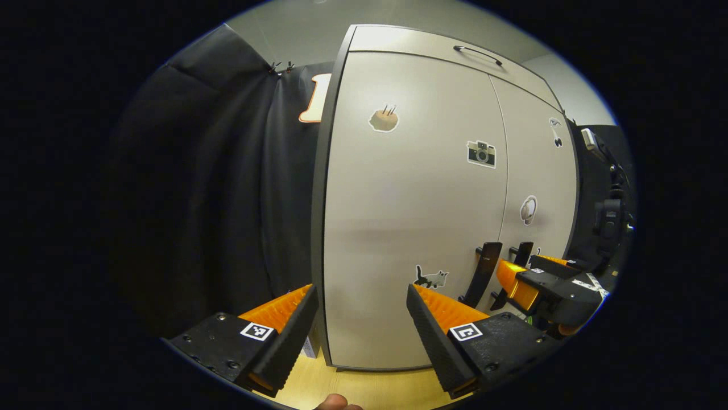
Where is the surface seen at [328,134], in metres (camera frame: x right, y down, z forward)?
(-0.044, -0.103, 0.206)

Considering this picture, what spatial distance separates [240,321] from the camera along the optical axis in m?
0.06

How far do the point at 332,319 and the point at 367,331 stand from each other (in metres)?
0.07

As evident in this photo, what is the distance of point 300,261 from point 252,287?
0.28m

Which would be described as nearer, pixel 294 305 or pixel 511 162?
pixel 294 305

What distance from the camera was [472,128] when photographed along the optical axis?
0.20 metres

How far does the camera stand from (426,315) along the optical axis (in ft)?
0.29

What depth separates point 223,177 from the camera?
50.4cm

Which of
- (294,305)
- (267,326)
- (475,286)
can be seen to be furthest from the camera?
(475,286)

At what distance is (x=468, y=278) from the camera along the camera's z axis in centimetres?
22.3

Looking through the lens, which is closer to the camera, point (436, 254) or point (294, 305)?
point (294, 305)

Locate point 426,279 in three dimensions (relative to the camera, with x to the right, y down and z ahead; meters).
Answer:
(0.087, 0.114, 0.227)

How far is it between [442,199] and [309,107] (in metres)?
0.67

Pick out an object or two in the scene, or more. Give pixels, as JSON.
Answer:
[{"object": "bar handle", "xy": [458, 49]}]

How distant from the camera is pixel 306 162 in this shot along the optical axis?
0.64 m

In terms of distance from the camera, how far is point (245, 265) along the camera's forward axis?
0.60 m

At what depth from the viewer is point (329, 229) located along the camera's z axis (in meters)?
0.23

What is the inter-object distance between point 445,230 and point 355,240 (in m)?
0.12
